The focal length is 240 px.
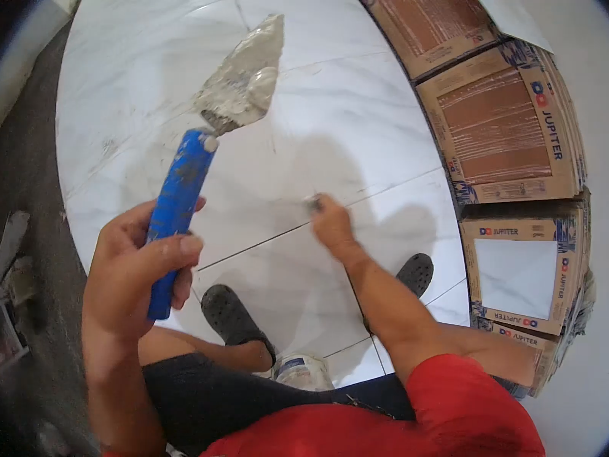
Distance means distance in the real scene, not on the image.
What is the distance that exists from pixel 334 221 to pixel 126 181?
572 mm

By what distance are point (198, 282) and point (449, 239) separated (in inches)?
29.47

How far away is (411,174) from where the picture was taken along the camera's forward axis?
0.591m

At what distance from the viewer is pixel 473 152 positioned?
0.511 metres

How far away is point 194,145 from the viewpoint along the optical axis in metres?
0.153

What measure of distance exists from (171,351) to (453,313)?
85.4 cm

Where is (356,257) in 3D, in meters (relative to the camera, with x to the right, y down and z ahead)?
(0.087, 0.048, 0.383)

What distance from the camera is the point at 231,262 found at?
581mm

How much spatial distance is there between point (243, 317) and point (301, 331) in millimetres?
172

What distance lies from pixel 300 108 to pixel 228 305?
0.521 metres

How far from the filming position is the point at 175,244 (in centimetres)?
14.0

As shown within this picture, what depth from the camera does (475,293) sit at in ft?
2.210

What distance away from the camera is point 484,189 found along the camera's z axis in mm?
531

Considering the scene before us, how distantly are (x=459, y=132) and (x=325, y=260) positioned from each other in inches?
21.11

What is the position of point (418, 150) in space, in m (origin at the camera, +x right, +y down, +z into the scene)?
(0.316, -0.221, 0.580)

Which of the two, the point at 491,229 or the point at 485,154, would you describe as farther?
the point at 491,229

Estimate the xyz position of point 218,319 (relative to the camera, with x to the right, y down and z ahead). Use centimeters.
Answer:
(-22.1, 23.1, 54.4)

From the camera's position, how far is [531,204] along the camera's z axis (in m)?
0.417

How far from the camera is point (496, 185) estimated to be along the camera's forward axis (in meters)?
0.488
